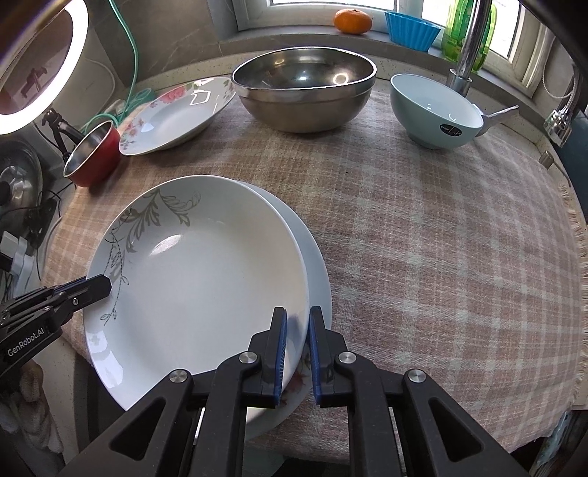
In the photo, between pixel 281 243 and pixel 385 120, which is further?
pixel 385 120

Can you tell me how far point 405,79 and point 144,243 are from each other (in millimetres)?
323

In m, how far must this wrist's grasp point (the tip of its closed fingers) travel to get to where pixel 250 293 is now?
0.037

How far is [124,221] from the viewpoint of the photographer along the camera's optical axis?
150mm

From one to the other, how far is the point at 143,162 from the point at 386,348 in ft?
1.121

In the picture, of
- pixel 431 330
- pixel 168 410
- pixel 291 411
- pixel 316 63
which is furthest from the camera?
pixel 316 63

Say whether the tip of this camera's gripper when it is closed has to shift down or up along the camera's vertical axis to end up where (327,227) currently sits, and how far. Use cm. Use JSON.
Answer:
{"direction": "up", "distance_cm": 5.8}

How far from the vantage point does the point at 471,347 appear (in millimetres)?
133

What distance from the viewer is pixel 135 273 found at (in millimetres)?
157

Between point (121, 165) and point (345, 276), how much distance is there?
1.114 feet

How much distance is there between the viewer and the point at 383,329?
0.147 m

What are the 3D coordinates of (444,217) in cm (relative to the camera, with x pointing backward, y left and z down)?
(-17.4, -13.7, -3.5)

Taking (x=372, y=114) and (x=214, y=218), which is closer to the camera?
(x=214, y=218)

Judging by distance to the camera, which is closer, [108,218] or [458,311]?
[458,311]

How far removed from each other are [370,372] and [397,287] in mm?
105

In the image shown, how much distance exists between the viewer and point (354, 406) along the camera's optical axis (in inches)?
2.13

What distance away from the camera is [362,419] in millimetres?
47

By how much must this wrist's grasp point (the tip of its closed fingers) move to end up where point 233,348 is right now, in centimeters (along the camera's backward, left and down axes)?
(-0.7, 4.2, 2.5)

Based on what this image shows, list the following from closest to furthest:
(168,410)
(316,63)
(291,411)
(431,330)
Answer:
(168,410) → (291,411) → (431,330) → (316,63)

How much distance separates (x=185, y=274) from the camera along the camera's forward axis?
0.516 feet

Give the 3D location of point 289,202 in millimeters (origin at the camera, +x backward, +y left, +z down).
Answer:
(-189, 5, -45)

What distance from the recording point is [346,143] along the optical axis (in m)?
0.209

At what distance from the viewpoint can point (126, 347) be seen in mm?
132

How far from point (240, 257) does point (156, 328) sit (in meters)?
0.088

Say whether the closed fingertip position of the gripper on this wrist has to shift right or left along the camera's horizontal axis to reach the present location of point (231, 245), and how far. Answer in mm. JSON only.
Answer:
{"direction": "left", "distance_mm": 47}

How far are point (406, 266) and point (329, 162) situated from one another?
0.117 metres

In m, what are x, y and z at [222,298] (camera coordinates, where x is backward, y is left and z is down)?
(-0.149, 0.050, 0.030)
